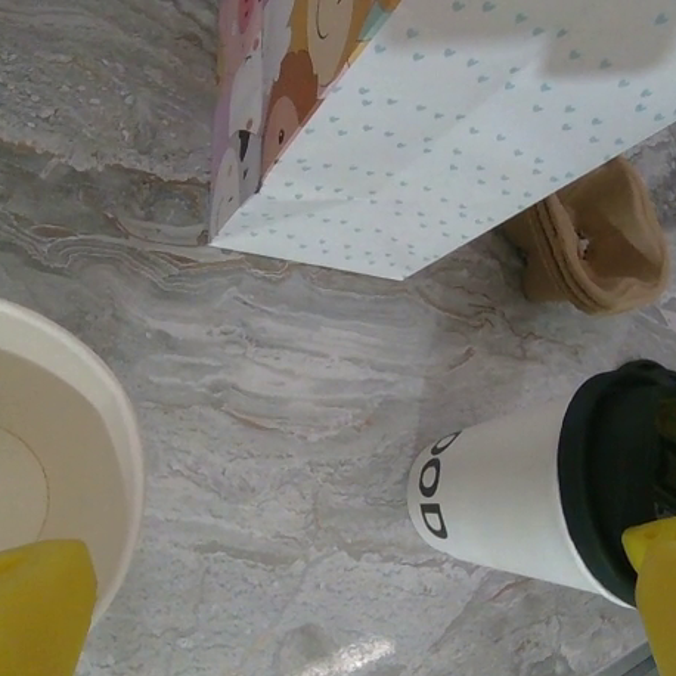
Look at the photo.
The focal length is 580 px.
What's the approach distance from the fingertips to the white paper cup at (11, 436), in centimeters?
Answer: 10.6
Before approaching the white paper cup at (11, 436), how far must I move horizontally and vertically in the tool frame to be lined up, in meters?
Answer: left by 0.129 / down by 0.046
